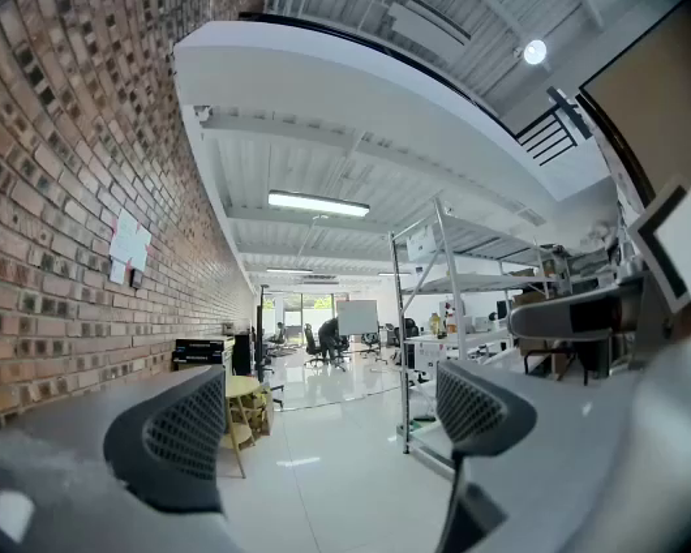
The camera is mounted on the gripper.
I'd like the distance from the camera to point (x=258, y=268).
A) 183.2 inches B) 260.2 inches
A

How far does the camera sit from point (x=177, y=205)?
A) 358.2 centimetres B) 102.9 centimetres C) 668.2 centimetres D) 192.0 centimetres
B

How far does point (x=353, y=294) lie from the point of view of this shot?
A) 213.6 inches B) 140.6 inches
A

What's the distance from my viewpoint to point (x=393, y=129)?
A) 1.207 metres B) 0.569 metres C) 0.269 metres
A

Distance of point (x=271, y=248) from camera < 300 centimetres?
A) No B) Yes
A

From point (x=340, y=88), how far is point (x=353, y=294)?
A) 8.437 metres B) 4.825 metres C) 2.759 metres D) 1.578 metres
B

